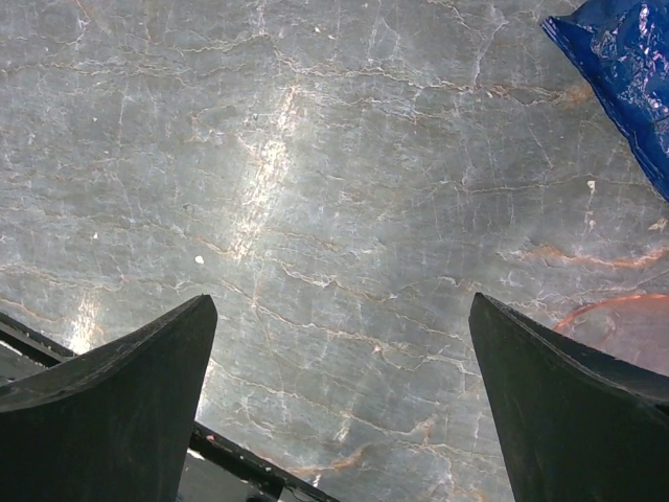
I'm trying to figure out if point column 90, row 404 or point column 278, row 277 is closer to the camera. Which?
point column 90, row 404

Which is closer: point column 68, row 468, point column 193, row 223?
point column 68, row 468

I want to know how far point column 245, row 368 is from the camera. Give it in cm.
38.3

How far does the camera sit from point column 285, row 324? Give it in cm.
36.2

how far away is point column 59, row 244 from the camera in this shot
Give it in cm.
40.1

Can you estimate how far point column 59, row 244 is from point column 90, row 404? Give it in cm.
38.0

